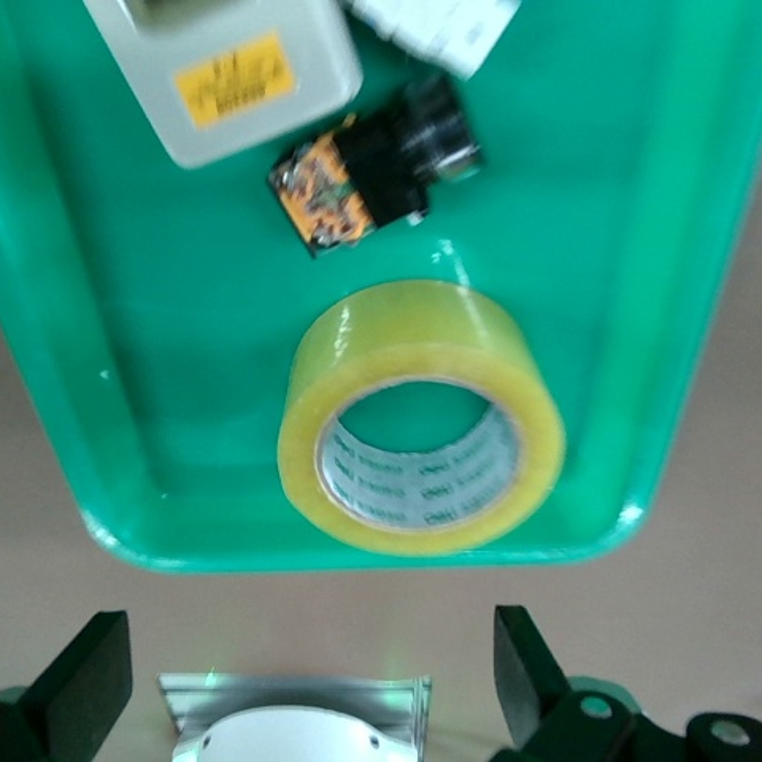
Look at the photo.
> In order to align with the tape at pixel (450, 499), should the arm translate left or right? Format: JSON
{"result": "right"}
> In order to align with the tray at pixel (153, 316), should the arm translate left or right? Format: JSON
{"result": "left"}
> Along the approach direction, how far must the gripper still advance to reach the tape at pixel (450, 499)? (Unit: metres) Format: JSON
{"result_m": 0.112}
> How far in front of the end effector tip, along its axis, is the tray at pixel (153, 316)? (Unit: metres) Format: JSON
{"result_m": 0.103}
